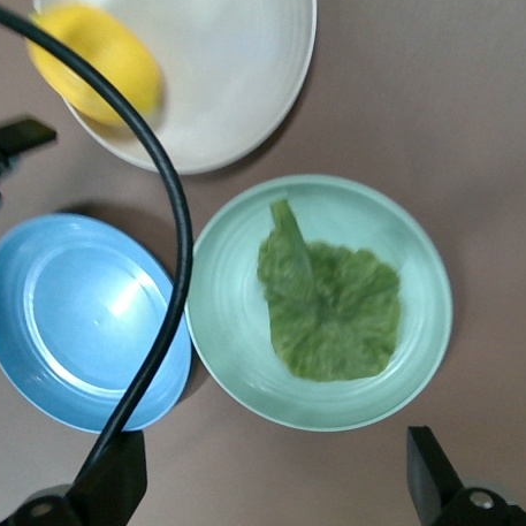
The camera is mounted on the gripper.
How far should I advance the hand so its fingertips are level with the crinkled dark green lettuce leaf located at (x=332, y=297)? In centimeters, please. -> 16.5 centimeters
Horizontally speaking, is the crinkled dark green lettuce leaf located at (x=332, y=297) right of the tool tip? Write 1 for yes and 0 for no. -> 1
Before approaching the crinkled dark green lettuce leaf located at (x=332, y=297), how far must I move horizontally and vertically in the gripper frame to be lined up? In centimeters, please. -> right: 3.2 centimeters; up: 2.1 centimeters
